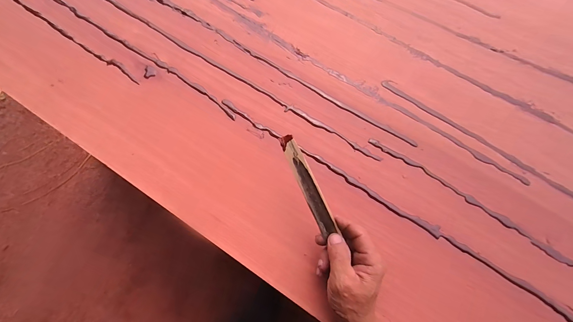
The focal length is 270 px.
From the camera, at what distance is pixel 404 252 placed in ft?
1.287

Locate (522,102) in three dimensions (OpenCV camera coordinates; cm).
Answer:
(41.0, -10.2, 46.7)

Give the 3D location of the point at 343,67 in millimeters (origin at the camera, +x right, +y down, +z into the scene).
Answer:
(105, -173, 496)

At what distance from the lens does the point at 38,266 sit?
1.304 meters

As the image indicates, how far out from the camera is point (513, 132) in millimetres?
448

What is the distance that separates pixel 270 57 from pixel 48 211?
1.520 metres

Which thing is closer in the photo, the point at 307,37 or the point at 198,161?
the point at 198,161

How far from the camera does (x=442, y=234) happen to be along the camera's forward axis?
40.7 centimetres

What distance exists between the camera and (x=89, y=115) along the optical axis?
18.61 inches

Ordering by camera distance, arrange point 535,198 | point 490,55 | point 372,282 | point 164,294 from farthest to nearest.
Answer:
point 164,294 > point 490,55 > point 535,198 > point 372,282

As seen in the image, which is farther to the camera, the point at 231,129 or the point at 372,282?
the point at 231,129

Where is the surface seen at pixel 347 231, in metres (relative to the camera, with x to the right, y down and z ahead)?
(0.077, 0.089, 0.339)

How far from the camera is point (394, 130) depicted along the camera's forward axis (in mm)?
458

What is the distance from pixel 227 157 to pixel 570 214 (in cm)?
53.8

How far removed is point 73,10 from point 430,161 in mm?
740

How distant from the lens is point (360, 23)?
0.520 metres

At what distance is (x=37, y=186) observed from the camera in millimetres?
1382

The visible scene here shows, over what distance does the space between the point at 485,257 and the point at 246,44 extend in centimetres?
53.2

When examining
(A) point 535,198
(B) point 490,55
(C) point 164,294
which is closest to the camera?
(A) point 535,198

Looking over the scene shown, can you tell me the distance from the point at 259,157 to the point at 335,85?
0.192 m

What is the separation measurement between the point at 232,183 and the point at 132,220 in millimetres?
1060

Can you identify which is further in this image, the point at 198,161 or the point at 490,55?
the point at 490,55

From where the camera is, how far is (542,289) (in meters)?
0.381
